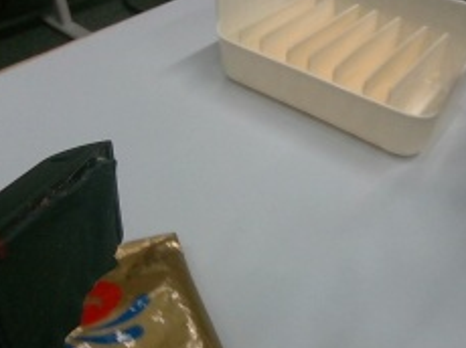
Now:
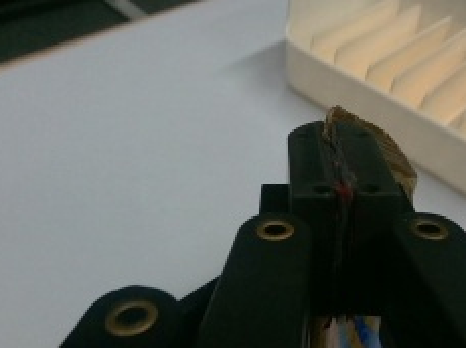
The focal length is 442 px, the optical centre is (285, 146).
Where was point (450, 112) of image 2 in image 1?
[358, 79]
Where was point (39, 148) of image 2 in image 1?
[8, 150]
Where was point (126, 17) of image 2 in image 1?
[72, 37]
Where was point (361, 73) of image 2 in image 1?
[283, 57]
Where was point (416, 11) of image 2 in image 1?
[330, 1]
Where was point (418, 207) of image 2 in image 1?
[341, 161]
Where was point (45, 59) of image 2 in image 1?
[3, 76]
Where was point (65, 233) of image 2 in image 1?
hidden
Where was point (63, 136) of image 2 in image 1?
[28, 138]
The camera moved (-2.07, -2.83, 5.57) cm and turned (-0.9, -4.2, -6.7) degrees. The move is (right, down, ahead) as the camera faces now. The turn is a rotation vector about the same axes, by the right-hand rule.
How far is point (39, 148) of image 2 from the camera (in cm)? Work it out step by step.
Match in image 1: (8, 150)
Lens distortion: small
Corrected for the turn = (8, 150) rotated by (0.9, 4.2, 6.7) degrees = (53, 114)
Shift in y = 114 - 148 = -34 px
Pixels from centre = 114 - 146 = -32 px
Depth = (focal length * move down - pixels from centre * move ahead) / shift = (442 * (-2.83) - (-32) * 5.57) / (-34) = (-1250.86 - (-178.24)) / (-34) = -1072.62 / (-34) = 31.5 cm
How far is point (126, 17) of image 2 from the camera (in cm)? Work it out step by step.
Match in image 1: (72, 37)
Lens distortion: small
Corrected for the turn = (72, 37) rotated by (0.9, 4.2, 6.7) degrees = (124, 11)
Shift in y = 11 - 17 = -6 px, too small to triangulate
Estimated depth ≈ 169.1 cm
